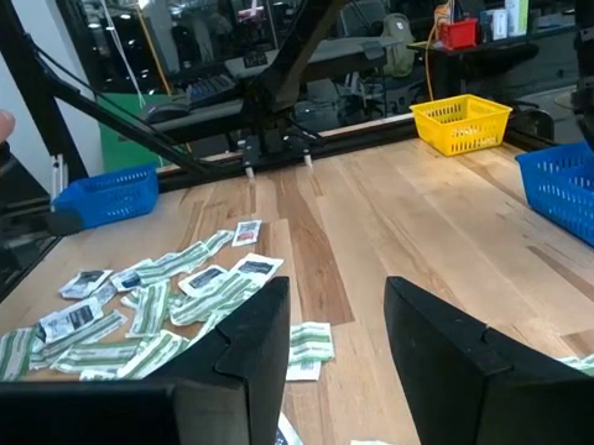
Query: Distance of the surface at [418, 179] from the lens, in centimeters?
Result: about 56.4 centimeters
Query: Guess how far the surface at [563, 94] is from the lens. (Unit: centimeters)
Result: about 340.7 centimeters
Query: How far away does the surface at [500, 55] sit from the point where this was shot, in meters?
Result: about 2.734 meters
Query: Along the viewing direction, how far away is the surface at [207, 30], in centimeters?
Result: about 335.0 centimeters
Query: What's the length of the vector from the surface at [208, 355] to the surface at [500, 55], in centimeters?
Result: about 324.2 centimeters
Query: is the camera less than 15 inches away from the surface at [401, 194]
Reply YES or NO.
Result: NO
